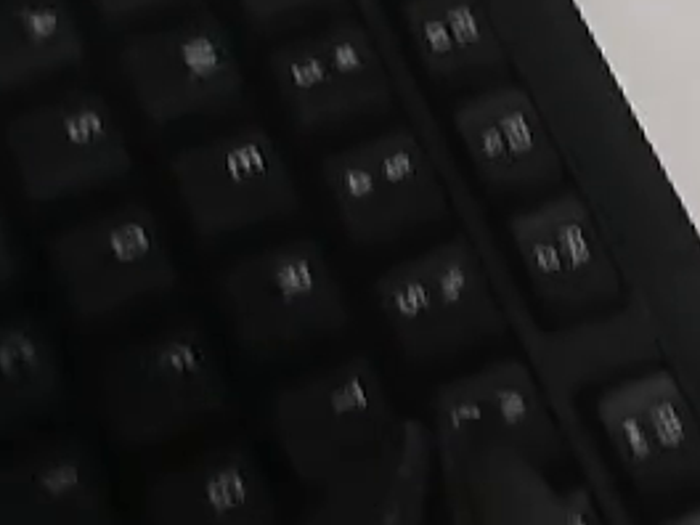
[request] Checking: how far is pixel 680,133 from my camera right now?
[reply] 8.2 in
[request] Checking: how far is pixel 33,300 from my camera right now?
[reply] 7.1 in
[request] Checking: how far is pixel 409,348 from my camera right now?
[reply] 7.0 in
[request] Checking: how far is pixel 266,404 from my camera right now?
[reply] 6.9 in
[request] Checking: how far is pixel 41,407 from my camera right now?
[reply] 7.0 in
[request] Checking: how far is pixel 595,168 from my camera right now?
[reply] 7.3 in
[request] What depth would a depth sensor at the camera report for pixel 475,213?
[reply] 7.2 in
